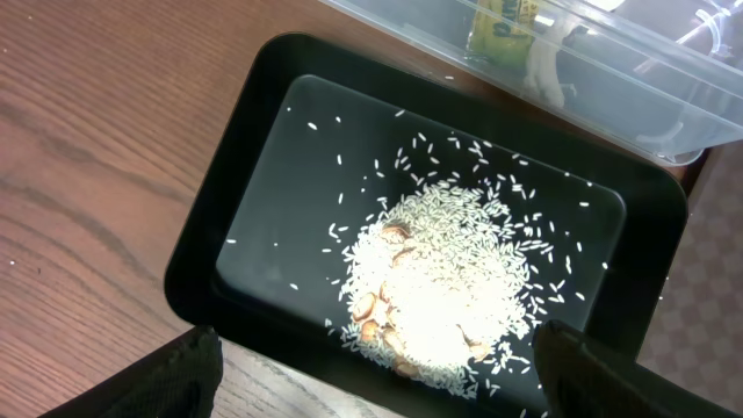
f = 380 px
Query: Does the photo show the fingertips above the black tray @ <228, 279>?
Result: No.
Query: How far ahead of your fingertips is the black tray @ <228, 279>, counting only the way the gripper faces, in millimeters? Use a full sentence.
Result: The remaining forward travel before the fingers are even with the black tray @ <228, 279> is 142 millimeters.
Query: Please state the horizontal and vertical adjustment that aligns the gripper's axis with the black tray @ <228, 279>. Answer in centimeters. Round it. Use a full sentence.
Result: The sideways and vertical offset from the gripper's axis to the black tray @ <228, 279> is 10 centimeters to the left and 9 centimeters down.
